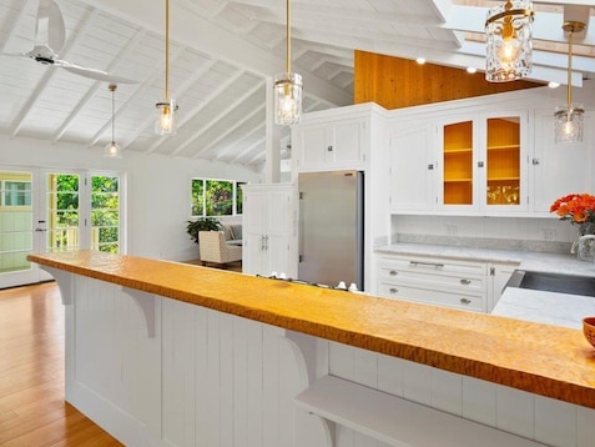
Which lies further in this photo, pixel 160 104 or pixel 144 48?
pixel 144 48

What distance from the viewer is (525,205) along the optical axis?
130 inches

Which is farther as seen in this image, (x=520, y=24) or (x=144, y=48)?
(x=144, y=48)

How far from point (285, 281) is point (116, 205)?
660 centimetres

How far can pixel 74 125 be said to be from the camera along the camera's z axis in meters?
5.73

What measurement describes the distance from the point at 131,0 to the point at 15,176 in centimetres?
412

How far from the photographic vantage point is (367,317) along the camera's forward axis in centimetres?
104

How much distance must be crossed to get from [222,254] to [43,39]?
209 inches

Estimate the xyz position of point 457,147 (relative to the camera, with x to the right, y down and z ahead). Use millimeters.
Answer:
(1647, -784, 3726)

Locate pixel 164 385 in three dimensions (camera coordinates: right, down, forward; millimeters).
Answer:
(-661, 796, 1845)

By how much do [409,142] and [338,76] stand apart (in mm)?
2932

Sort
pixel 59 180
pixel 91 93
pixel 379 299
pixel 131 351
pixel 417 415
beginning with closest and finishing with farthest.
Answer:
1. pixel 417 415
2. pixel 379 299
3. pixel 131 351
4. pixel 91 93
5. pixel 59 180

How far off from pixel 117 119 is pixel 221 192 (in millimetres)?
3647

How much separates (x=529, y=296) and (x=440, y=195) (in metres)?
1.88

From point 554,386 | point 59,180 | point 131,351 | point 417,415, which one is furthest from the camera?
point 59,180

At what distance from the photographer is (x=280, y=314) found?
1057 mm

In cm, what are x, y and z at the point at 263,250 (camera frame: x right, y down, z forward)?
(-43, 34, 469)

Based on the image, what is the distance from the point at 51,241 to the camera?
20.3 ft

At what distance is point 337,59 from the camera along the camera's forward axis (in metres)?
5.35

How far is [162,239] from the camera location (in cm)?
782

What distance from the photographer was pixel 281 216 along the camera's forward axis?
4.50 metres

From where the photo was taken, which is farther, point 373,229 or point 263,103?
point 263,103

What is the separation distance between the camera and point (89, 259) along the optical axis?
6.86 feet
